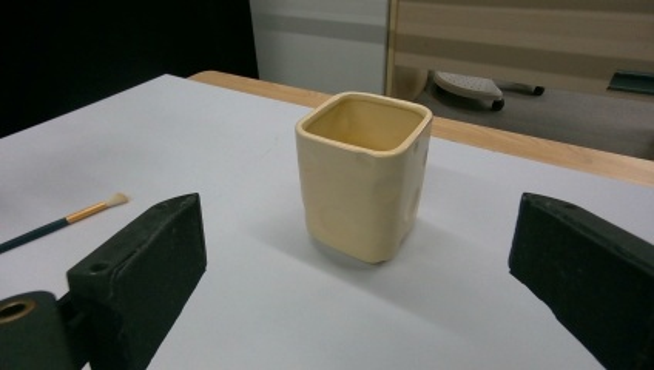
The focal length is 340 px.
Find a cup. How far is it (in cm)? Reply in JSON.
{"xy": [361, 134], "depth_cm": 29.2}
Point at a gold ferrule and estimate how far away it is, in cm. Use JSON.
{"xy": [80, 215], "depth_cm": 32.7}
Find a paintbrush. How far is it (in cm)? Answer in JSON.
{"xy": [119, 199], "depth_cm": 34.8}
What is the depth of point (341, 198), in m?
0.23
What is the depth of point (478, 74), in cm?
133.0
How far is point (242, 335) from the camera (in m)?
0.23
